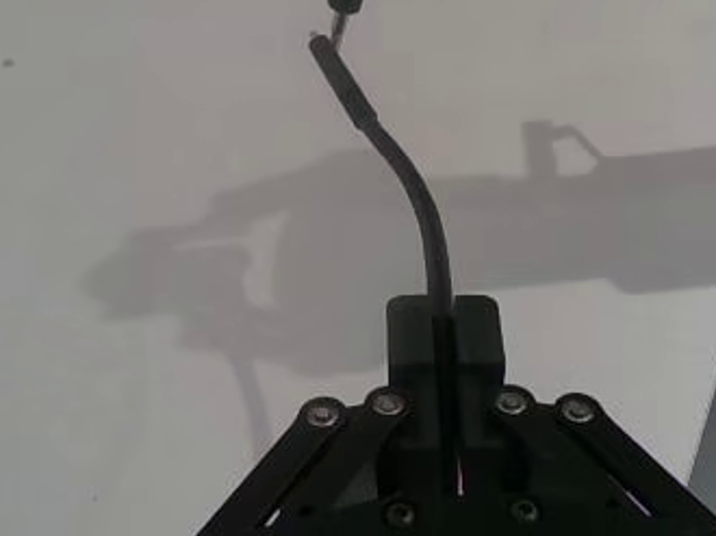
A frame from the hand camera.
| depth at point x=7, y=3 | 44 cm |
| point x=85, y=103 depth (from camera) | 38 cm |
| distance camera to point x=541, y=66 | 36 cm |
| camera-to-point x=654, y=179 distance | 31 cm |
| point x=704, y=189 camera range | 30 cm |
